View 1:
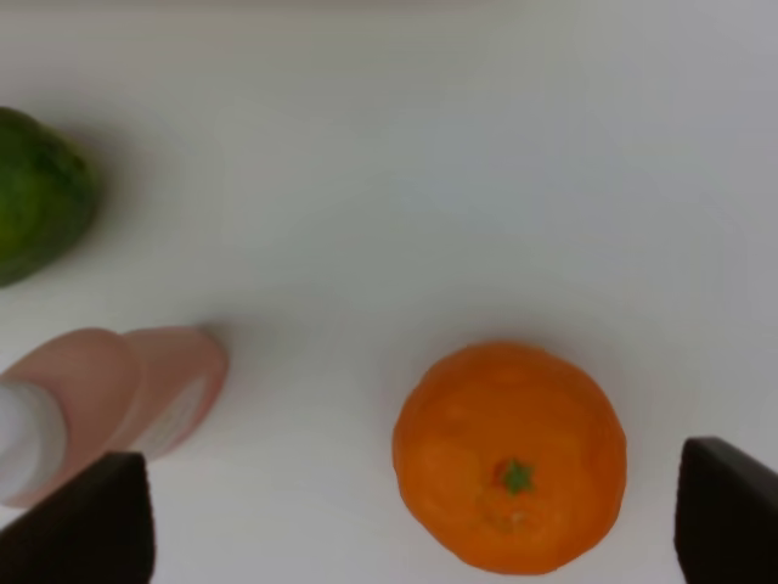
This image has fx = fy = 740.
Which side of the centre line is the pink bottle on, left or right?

Left.

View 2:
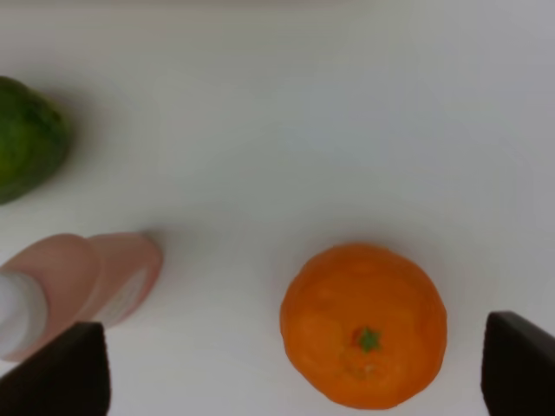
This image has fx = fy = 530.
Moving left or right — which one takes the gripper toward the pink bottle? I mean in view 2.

Left.

